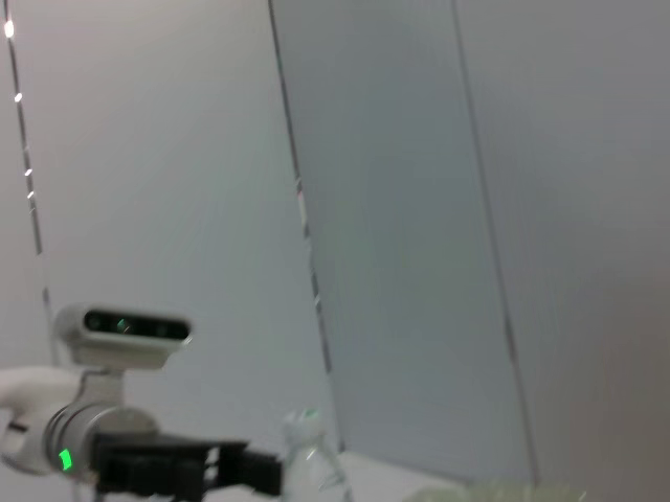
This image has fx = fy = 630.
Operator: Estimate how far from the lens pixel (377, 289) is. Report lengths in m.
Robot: Roughly 0.926 metres.
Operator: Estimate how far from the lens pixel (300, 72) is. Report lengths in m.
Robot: Roughly 1.030 metres.
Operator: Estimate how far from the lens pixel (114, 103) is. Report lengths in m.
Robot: Roughly 0.951 metres.
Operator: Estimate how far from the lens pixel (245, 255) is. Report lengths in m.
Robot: Roughly 1.019 metres.
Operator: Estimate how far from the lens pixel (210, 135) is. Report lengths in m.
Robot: Roughly 1.014 metres.
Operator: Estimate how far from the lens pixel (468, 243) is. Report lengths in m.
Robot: Roughly 0.765 metres.
